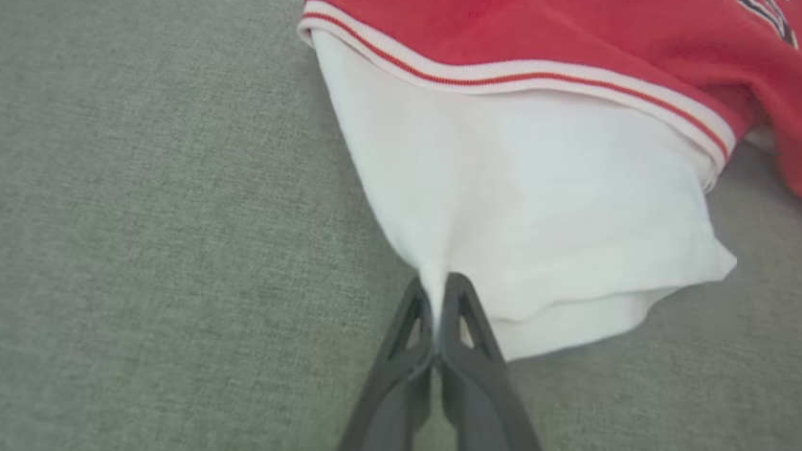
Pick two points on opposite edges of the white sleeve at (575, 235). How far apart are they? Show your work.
Real size ≈ 12.6 cm
Edges: (361, 180), (726, 274)
Apparent size = √((726 − 361)² + (274 − 180)²) = 377 px
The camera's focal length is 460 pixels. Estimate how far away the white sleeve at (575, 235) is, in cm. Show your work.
Depth = focal length × real size / apparent size = 460 × 12.6 / 377 = 15.4 cm
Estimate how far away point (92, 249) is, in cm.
13.3
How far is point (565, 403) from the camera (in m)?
0.132
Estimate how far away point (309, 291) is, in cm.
13.7
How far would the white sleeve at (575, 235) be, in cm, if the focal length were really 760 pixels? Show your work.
Depth = focal length × real size / apparent size = 760 × 12.6 / 377 = 25.4 cm
